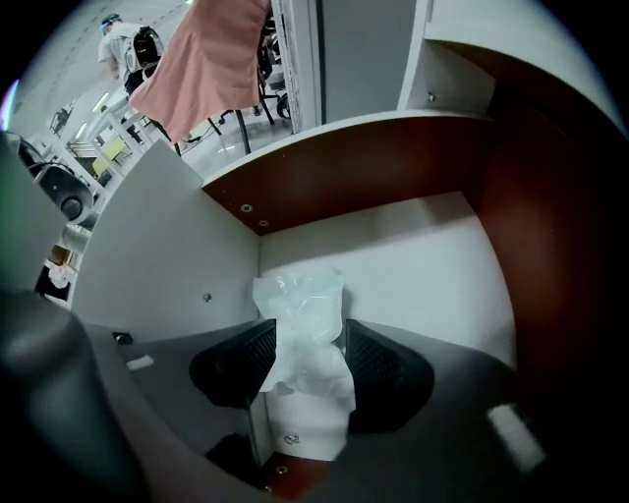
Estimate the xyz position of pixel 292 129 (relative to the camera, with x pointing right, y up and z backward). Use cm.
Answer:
(-14.8, 84.0, -85.5)

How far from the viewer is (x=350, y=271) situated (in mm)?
148

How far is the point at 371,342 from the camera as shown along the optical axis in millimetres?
62

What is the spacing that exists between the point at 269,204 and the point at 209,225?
0.062m

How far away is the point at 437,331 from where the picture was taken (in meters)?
0.104

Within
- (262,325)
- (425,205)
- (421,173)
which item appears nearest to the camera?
(262,325)

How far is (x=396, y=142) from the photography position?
9.3 centimetres

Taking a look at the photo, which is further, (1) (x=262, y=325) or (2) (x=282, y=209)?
(2) (x=282, y=209)

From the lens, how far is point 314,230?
0.175m

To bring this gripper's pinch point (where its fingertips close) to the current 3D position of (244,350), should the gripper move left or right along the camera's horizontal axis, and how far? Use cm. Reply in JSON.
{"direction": "left", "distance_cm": 2.6}

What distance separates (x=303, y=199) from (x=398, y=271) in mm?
120

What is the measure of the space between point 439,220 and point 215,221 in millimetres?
238

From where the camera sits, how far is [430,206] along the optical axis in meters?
0.145

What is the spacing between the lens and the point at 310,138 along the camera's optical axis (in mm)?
89

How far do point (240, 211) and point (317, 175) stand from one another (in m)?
0.090

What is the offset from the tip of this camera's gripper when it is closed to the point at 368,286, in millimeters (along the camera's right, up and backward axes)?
(60, 17, -32)

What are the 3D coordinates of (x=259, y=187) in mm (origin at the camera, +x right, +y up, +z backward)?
(-48, 57, -123)

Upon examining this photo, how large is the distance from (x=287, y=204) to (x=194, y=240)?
0.093 metres

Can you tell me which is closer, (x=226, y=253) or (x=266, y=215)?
(x=226, y=253)

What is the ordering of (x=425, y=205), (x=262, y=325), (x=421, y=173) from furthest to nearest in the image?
1. (x=425, y=205)
2. (x=421, y=173)
3. (x=262, y=325)

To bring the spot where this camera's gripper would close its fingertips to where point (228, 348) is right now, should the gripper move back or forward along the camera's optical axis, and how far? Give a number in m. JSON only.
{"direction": "back", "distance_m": 0.056}

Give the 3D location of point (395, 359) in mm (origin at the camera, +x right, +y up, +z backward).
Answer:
(32, -43, -46)

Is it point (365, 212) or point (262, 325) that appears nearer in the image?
point (262, 325)

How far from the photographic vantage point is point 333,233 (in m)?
0.168

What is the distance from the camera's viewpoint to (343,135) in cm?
8.8

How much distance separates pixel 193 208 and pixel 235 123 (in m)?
1.687

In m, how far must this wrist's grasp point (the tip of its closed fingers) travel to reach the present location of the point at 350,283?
0.061
